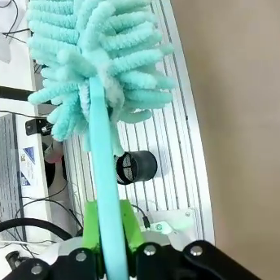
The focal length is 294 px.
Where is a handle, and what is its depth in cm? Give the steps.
Position in the image: (105, 174)
Edge pixels: (97, 201), (118, 198)
Size in the image = sqrt((118 - 97)**2 + (201 - 198)**2) = 21 px
Real size ~ 1.0 cm
Depth = focal length * real size / size in the image = 294 * 1.0 / 21 = 14.0 cm
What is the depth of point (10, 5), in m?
0.985
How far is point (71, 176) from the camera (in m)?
0.915
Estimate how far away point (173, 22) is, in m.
0.722
